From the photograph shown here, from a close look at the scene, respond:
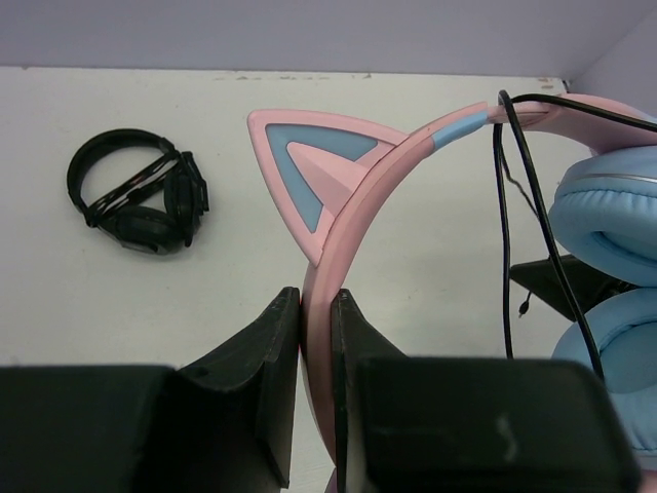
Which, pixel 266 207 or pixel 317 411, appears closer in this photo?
pixel 317 411

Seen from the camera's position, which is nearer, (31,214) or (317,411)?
(317,411)

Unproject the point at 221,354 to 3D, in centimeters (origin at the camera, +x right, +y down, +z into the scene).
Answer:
(-2.3, 2.2, 8.5)

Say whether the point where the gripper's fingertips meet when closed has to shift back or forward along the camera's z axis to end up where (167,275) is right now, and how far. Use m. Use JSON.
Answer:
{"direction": "forward", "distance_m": 0.407}

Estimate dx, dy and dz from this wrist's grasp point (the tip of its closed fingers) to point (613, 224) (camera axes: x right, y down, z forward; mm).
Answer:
(121, -27, 12)

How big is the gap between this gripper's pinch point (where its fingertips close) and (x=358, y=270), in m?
0.471

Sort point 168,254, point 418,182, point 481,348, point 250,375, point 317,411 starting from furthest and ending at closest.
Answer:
point 418,182 → point 481,348 → point 168,254 → point 317,411 → point 250,375

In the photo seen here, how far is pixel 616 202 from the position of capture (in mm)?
157

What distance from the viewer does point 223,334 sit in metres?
0.547

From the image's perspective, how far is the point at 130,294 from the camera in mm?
538

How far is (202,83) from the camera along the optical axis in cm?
66.7

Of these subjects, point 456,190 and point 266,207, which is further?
point 456,190

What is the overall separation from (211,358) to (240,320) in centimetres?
49.1

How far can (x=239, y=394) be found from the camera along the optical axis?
5.1 cm

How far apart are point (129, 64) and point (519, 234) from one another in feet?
2.349

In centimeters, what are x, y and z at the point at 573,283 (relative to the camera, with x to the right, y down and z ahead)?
(23.7, 3.2, 38.9)

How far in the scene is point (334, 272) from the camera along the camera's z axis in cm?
12.9

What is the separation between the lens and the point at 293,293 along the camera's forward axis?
135 mm

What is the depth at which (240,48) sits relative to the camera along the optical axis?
0.655 m

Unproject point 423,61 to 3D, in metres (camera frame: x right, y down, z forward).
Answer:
(0.174, -0.359, 0.751)

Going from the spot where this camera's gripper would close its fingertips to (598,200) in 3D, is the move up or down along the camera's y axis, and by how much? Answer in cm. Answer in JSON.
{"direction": "up", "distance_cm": 3.7}

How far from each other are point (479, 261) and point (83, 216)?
23.99 inches

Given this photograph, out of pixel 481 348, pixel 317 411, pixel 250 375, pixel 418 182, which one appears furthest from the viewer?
pixel 418 182

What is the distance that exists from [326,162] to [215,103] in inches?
23.46

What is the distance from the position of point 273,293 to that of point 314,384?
460 mm

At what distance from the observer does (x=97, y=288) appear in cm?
53.2

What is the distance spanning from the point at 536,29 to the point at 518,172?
0.259m
